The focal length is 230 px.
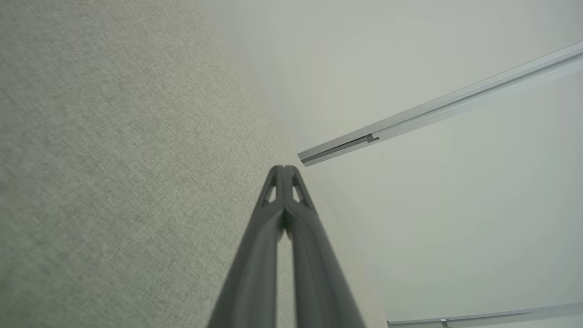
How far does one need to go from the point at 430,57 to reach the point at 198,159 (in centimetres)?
63.7

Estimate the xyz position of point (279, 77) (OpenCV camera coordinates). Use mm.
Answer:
(-35, -259, 672)

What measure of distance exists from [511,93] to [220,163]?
30.01 inches

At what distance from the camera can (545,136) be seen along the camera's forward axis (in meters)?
0.616

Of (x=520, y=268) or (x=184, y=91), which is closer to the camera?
(x=184, y=91)

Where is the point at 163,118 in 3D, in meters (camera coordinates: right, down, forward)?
(-0.109, -0.039, 0.192)

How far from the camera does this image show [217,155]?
0.234 metres

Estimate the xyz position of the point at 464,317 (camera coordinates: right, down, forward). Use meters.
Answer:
(0.821, 0.732, 1.071)

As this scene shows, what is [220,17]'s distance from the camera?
61.2 cm

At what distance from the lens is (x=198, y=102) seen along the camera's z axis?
0.237m

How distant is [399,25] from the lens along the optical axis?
55.1cm

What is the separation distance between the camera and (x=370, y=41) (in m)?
0.583

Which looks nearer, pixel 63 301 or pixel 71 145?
pixel 63 301

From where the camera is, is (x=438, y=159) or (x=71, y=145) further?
(x=438, y=159)

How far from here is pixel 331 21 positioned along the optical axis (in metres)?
0.574

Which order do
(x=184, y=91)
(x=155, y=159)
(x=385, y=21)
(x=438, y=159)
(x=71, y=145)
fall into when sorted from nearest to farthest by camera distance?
(x=71, y=145) → (x=155, y=159) → (x=184, y=91) → (x=385, y=21) → (x=438, y=159)

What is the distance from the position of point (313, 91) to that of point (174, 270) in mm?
613

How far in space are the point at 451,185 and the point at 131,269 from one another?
0.877m

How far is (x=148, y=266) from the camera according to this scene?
0.146 m

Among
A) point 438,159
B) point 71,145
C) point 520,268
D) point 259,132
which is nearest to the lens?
point 71,145

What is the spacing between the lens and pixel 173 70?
0.728 ft

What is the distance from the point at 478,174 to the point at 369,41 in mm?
543

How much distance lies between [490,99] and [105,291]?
32.90 inches
